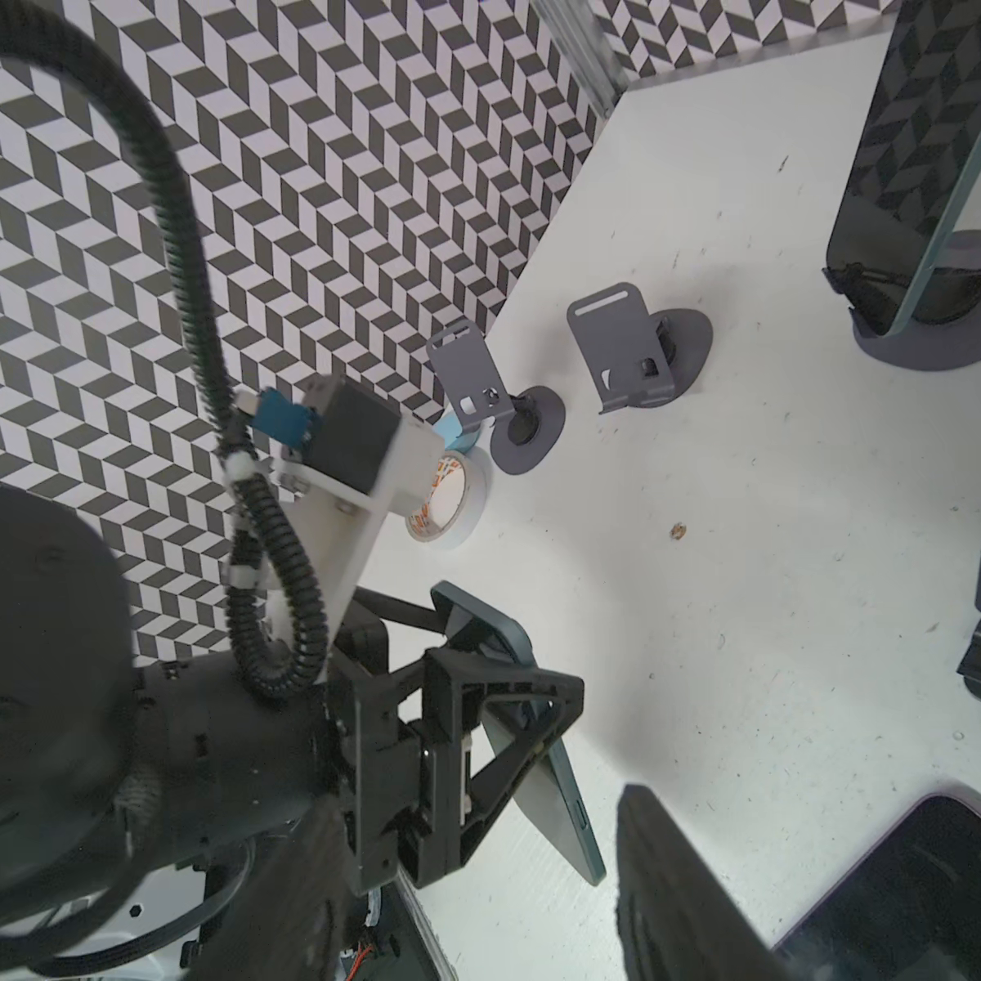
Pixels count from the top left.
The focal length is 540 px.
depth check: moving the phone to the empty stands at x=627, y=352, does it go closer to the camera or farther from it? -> farther
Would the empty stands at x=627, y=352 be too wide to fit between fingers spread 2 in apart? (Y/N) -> Y.
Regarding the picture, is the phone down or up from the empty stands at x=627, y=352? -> down
